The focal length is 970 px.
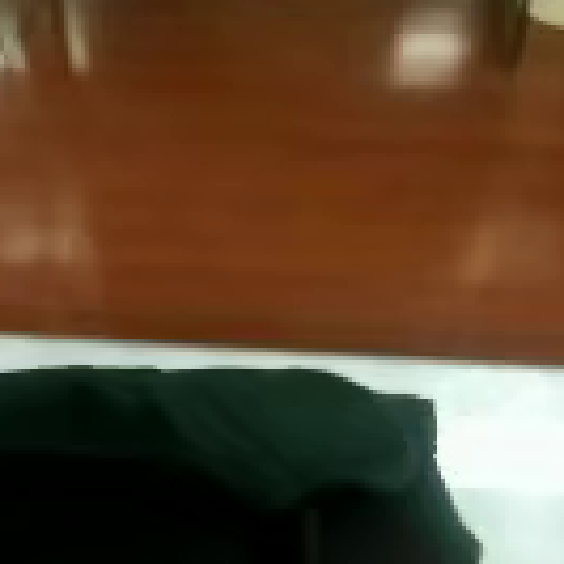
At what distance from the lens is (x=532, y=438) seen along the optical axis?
33.39 inches

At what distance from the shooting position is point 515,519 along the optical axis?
0.786 metres

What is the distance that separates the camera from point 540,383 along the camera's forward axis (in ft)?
2.941

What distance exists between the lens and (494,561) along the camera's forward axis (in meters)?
0.759

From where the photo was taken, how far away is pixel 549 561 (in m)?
0.759

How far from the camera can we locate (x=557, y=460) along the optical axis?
0.831 metres

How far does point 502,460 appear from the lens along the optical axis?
82.9 cm

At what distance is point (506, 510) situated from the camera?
0.793 m
